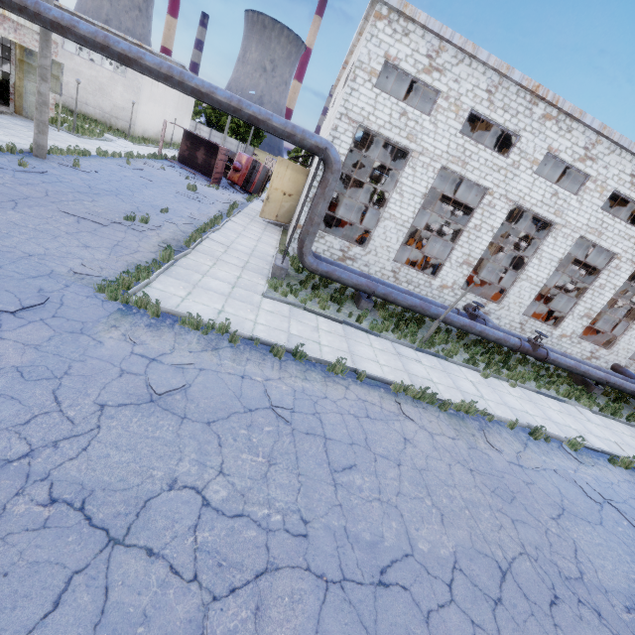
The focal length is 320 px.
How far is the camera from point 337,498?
5.07 m

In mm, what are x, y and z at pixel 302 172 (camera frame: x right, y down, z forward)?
(-1010, -9550, 20859)

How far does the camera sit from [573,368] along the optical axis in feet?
51.4

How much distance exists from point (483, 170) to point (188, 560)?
60.5 ft

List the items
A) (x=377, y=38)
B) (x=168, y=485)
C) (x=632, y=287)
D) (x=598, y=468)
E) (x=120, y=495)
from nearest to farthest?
(x=120, y=495), (x=168, y=485), (x=598, y=468), (x=377, y=38), (x=632, y=287)

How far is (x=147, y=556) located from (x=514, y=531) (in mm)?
6267

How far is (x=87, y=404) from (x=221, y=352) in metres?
2.79

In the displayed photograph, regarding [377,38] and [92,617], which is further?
[377,38]

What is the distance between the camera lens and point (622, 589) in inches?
227

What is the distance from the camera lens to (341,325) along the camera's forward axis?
11.4 metres

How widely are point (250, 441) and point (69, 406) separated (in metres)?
2.71

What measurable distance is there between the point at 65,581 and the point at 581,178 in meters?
30.9

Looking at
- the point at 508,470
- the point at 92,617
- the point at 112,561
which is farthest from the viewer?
the point at 508,470

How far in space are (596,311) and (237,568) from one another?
2420 cm

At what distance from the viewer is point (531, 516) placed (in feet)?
21.4

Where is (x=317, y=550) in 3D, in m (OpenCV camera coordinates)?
(0.01, 3.12, 4.25)

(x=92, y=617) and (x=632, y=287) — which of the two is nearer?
(x=92, y=617)

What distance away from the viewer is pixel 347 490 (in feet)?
17.3

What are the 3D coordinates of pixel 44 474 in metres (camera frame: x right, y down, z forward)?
(-3.24, 1.86, 3.76)

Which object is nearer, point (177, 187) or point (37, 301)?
point (37, 301)

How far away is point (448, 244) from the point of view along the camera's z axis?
35.9m

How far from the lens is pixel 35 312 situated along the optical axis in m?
6.00

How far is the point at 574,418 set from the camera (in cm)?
1259
